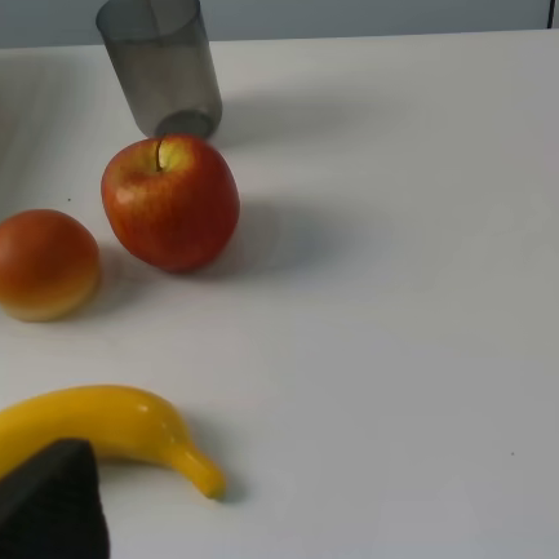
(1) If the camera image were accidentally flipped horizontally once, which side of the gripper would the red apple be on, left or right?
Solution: right
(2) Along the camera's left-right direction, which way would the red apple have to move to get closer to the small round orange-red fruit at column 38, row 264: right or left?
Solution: left
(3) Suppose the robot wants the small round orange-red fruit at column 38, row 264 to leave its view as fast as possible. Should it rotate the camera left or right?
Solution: right
